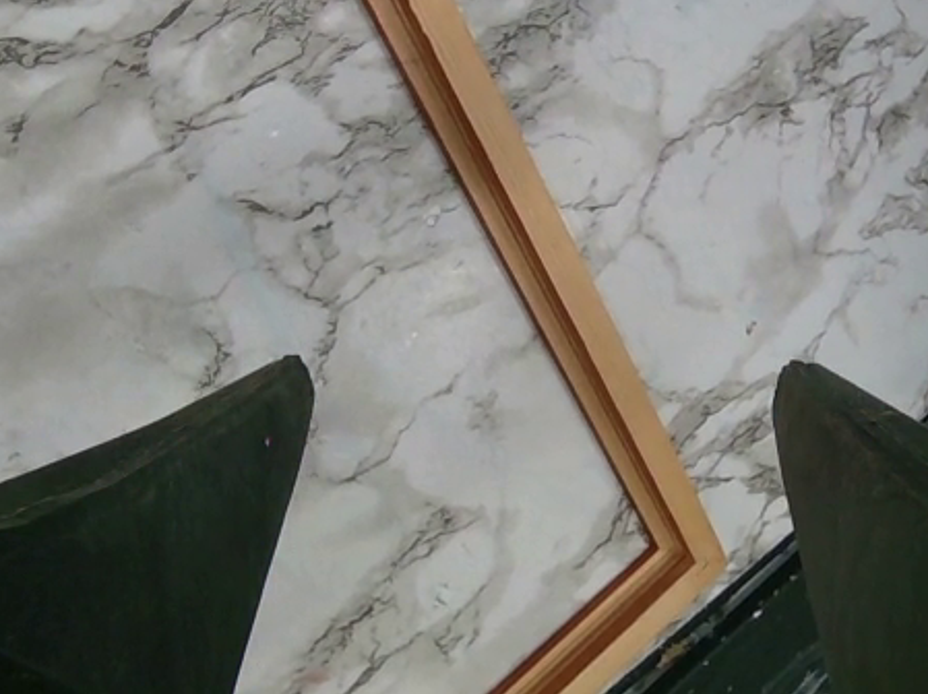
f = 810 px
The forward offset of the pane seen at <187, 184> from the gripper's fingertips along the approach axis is 9.4 centimeters.
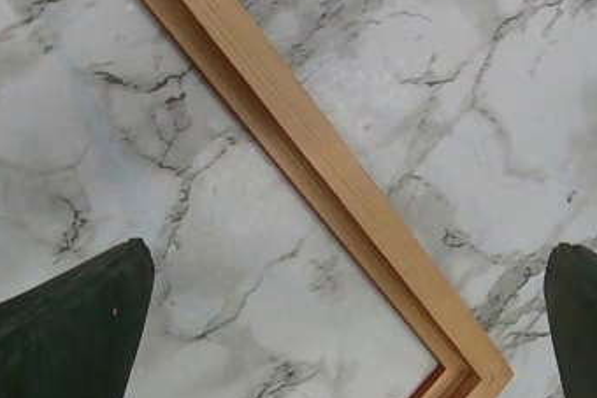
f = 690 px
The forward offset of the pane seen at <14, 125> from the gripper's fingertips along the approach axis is 6.3 centimeters.
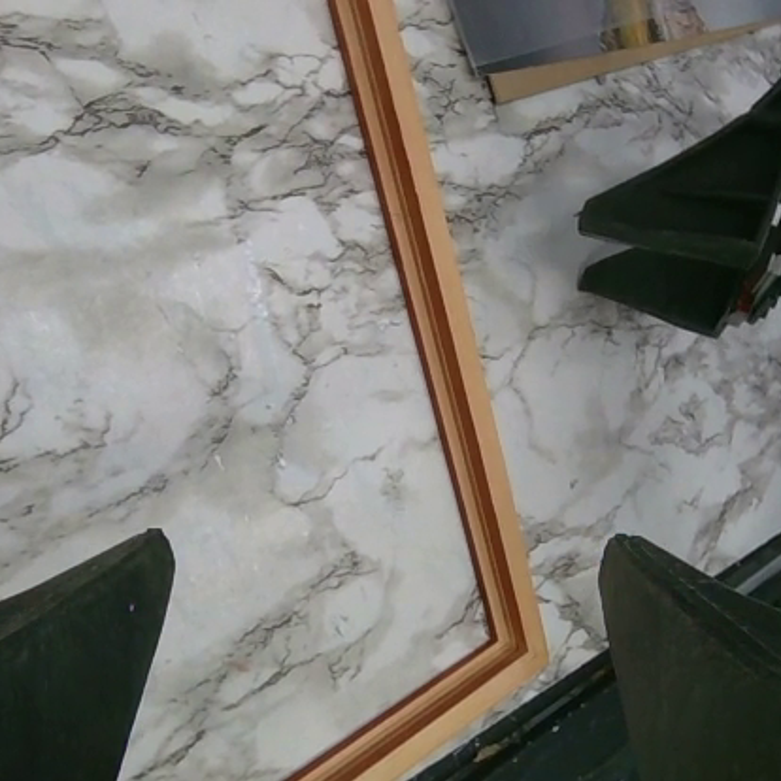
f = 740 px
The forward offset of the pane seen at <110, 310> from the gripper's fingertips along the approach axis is 13.3 centimeters.
